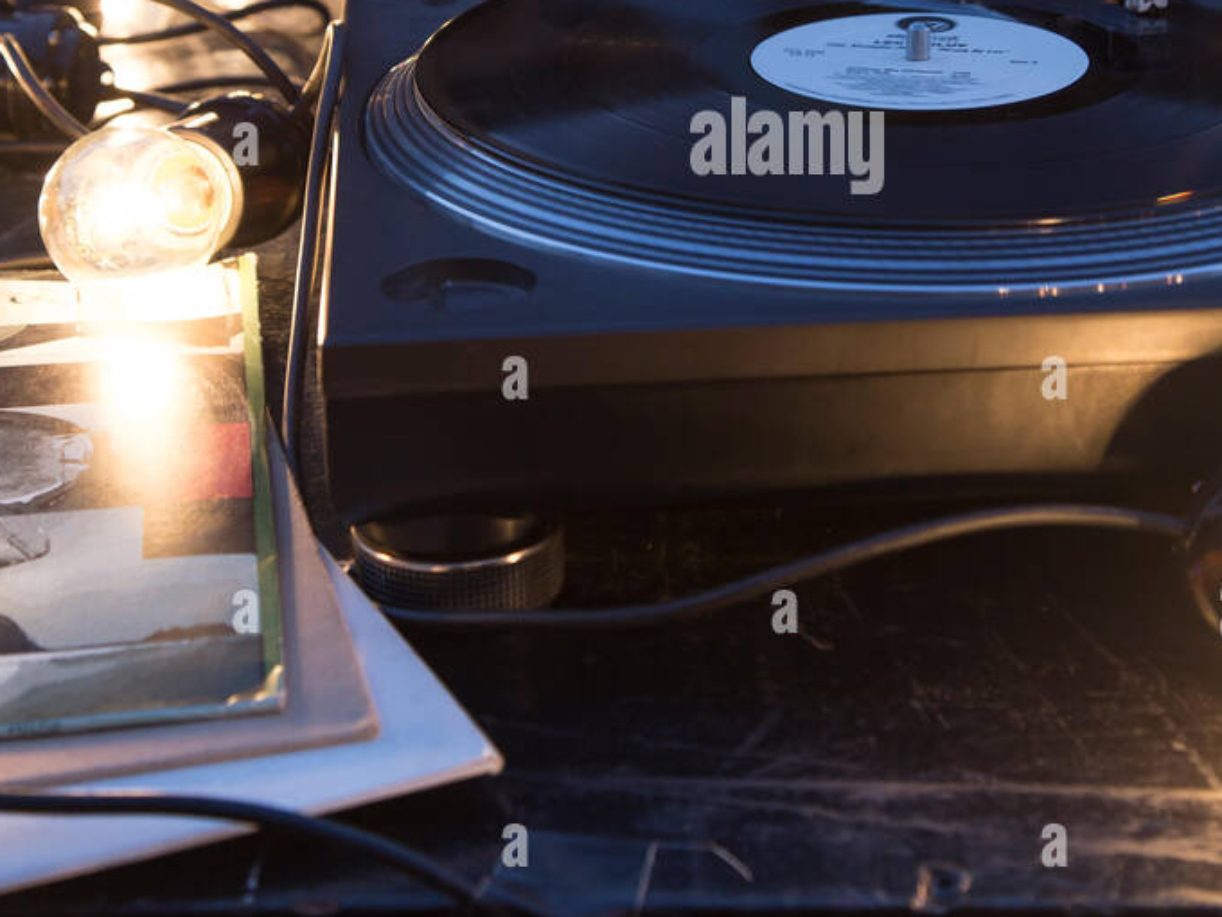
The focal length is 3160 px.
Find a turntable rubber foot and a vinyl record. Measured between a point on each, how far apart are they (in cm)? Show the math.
Turntable rubber foot: pixel (459, 561), depth ≈ 81.7 cm
Vinyl record: pixel (910, 112), depth ≈ 89.5 cm
Gap in the image plane ≈ 16.9 cm
Depth gap = 89.5 - 81.7 = 7.8 cm
Straight-line distance = √(gap in the image plane² + depth gap²) = √(16.9² + 7.8²) = 18.6 cm
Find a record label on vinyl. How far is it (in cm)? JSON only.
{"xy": [919, 62], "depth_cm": 92.9}
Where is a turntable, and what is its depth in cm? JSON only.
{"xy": [935, 200], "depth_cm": 82.5}
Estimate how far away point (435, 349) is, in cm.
77.5
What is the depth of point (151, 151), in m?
0.974
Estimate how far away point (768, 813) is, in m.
0.767
